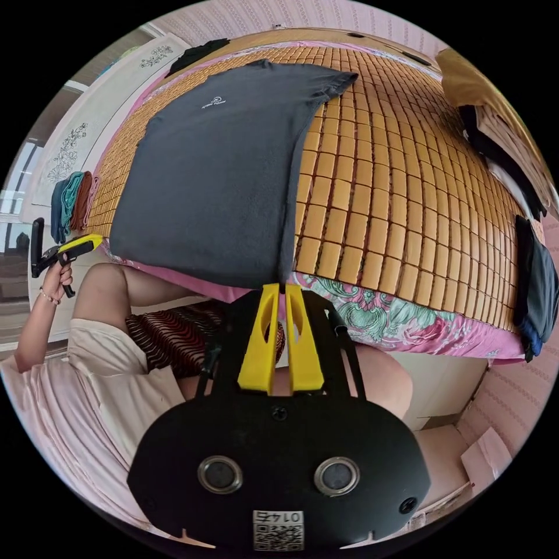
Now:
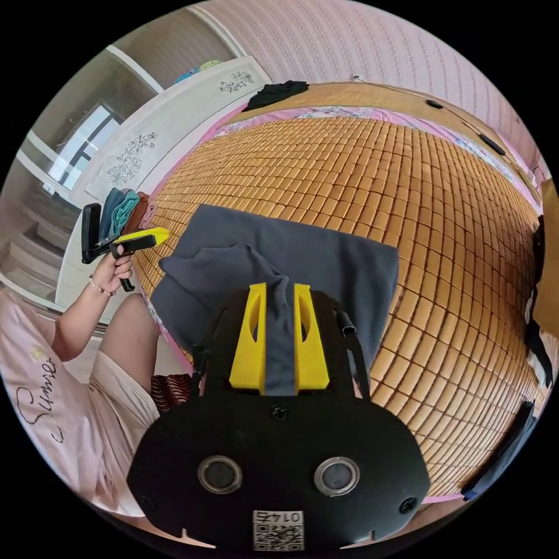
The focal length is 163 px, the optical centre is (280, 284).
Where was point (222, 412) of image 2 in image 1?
on the gripper
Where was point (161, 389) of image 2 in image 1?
[139, 327]
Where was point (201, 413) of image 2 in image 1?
on the gripper
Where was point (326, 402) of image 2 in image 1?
on the gripper
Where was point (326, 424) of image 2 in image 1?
on the gripper
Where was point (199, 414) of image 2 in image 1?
on the gripper
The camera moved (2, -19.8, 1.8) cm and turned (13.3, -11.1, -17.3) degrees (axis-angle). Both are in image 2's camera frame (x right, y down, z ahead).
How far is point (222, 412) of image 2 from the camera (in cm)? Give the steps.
Same point in image 1: it moves with the camera, so can't triangulate
Depth by eye ≈ 4.3 cm
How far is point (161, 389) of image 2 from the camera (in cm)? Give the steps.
Same point in image 1: (139, 327)
Lens distortion: too large to triangulate
Depth by eye ≈ 30.0 cm
